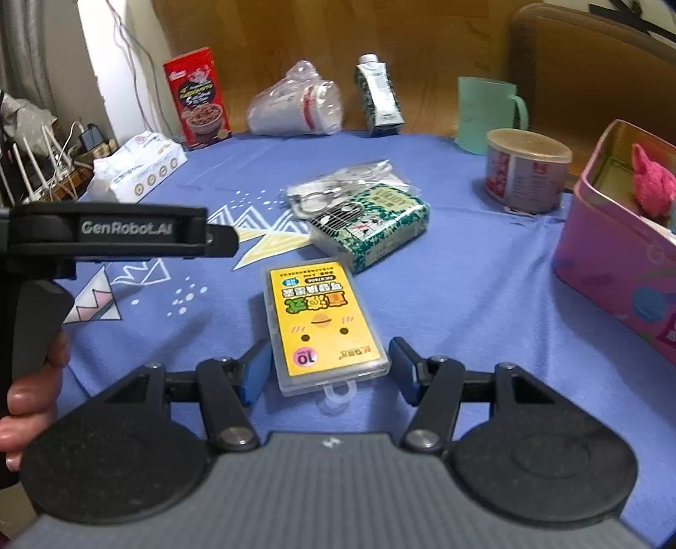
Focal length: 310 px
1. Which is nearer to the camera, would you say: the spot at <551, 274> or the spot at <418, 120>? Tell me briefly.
The spot at <551, 274> is nearer.
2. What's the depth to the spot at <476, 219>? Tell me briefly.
It's roughly 0.235m from the lens.
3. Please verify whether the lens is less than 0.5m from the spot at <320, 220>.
yes
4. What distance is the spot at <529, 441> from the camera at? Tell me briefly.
That's 0.049m.
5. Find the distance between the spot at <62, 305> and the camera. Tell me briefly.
0.115m.
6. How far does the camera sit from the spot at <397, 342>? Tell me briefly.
Close to 0.123m.
